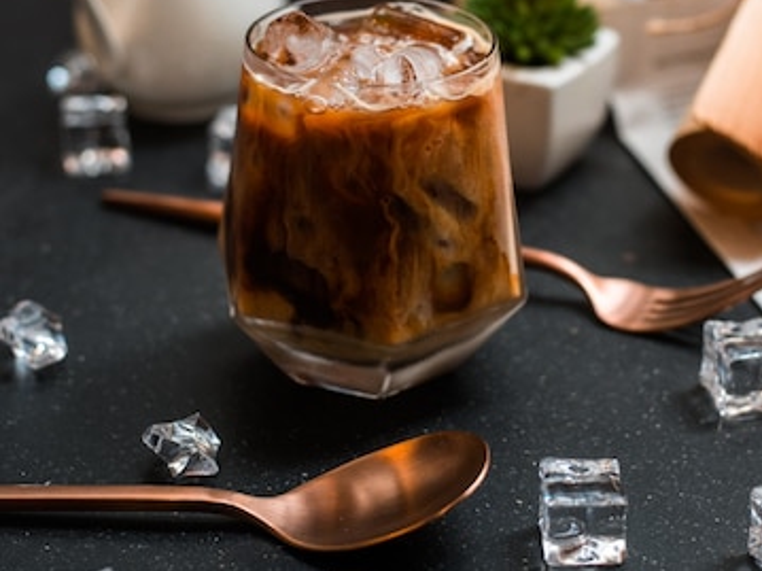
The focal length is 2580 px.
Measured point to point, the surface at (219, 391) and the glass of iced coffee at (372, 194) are 9.3 centimetres apart.
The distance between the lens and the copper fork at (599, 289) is 82.2 centimetres.
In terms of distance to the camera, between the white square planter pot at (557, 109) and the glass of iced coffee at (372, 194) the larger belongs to the white square planter pot.
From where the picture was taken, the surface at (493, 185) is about 74.8 centimetres away.
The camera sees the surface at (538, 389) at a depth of 78.1 centimetres.
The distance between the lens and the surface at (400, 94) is 72.6 centimetres.
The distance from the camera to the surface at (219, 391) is 77.8 centimetres.
